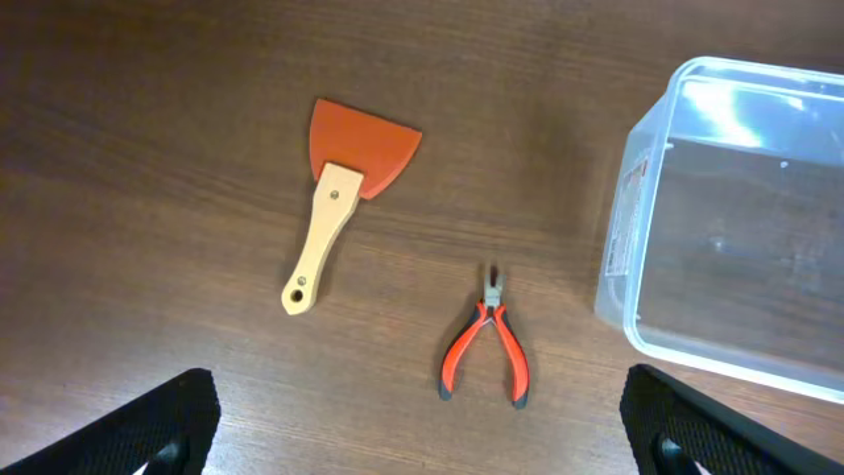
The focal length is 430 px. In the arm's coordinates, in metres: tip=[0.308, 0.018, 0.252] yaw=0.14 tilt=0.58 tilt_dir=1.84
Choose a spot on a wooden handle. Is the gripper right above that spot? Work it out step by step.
Wooden handle: at (338, 186)
Where the gripper would land: (448, 315)
Offset right in the image ≈ -0.091 m
Offset up in the image ≈ 0.106 m
Image right, in the arm's axes = (cos(yaw), sin(yaw)) = (cos(0.14), sin(0.14)) = (0.990, 0.140)
Image up, in the arm's axes = (-sin(yaw), cos(yaw)) = (-0.140, 0.990)
Move = offset right · image right + offset up · image up = -0.091 · (0.990, 0.140) + 0.106 · (-0.140, 0.990) = (-0.105, 0.092) m
New position = tip + move = (0.308, 0.018) + (-0.105, 0.092) = (0.203, 0.110) m
Length of the move = √((-0.105)² + 0.092²) = 0.140 m
Lined up (within 0.02 m)? 0.140 ≥ 0.02, so no
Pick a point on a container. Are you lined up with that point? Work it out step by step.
Container: at (722, 279)
Where the gripper would land: (448, 315)
Offset right in the image ≈ 0.221 m
Offset up in the image ≈ 0.032 m
Image right, in the arm's axes = (cos(yaw), sin(yaw)) = (cos(0.14), sin(0.14)) = (0.990, 0.140)
Image up, in the arm's axes = (-sin(yaw), cos(yaw)) = (-0.140, 0.990)
Move = offset right · image right + offset up · image up = 0.221 · (0.990, 0.140) + 0.032 · (-0.140, 0.990) = (0.214, 0.063) m
New position = tip + move = (0.308, 0.018) + (0.214, 0.063) = (0.522, 0.081) m
Length of the move = √(0.214² + 0.063²) = 0.223 m
Lined up (within 0.02 m)? 0.223 ≥ 0.02, so no
